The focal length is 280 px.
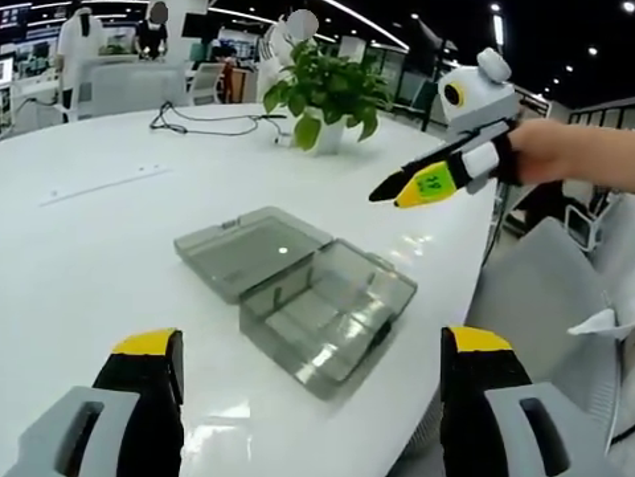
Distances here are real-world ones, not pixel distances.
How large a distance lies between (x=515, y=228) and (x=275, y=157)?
9.443 feet

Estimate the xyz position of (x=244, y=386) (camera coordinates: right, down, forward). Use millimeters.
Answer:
(-61, 128, 209)

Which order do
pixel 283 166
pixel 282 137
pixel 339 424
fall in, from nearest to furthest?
pixel 339 424 < pixel 283 166 < pixel 282 137

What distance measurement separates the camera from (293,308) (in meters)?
0.296

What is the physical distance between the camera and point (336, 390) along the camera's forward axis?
0.737 ft

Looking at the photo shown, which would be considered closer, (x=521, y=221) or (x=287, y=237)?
(x=287, y=237)

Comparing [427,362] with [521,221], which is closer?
[427,362]

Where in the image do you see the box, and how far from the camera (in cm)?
(300, 288), 31.3 cm

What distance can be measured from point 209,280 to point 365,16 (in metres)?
5.783

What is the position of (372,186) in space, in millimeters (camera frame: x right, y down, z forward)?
(131, -123, 645)

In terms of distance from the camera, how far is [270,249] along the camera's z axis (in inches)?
12.98

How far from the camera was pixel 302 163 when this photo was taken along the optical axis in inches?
26.19

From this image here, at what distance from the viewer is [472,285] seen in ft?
1.288

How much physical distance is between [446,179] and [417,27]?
7.194 ft

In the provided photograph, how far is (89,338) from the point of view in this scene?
0.613ft

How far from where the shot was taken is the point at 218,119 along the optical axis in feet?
2.912

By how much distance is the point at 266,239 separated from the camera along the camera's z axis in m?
0.346

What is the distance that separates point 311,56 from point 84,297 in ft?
2.433
